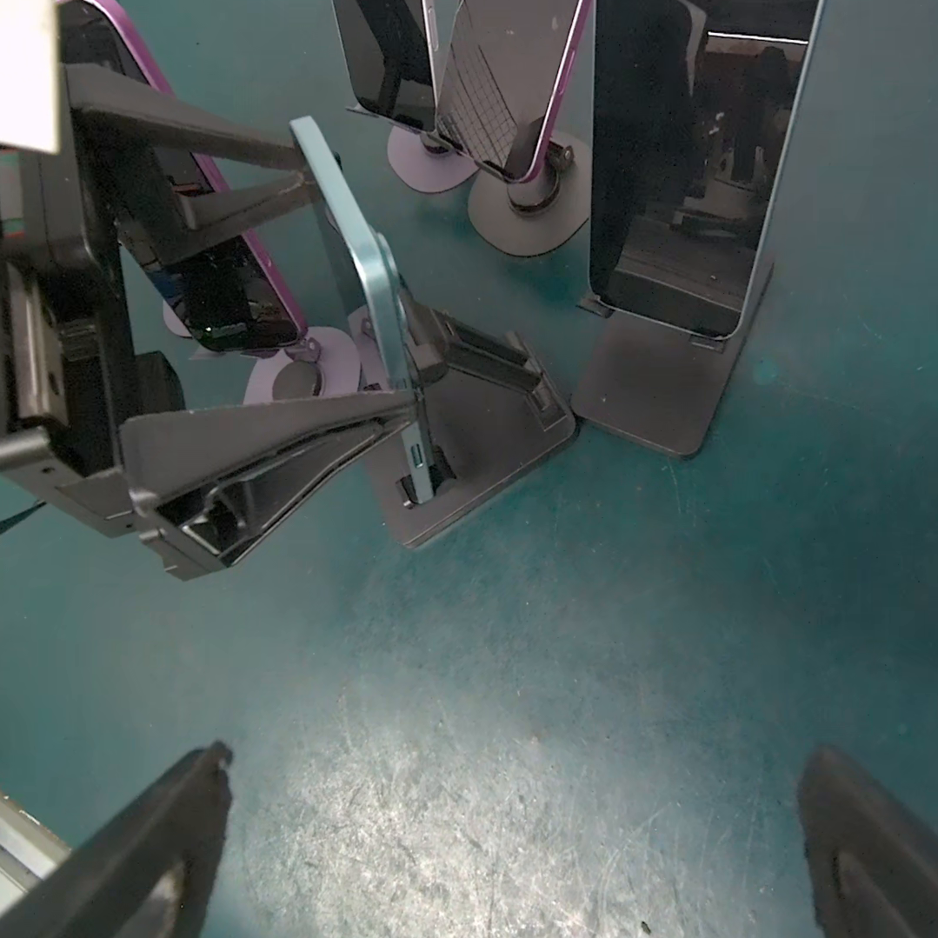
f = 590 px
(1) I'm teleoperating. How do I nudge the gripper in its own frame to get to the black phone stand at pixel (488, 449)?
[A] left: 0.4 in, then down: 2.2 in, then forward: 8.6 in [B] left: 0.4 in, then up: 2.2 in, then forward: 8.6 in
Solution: [A]
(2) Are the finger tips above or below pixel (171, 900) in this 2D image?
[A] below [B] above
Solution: [B]
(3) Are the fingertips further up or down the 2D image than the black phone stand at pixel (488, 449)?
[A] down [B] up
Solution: [A]
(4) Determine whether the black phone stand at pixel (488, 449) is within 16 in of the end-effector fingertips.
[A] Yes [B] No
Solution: [A]
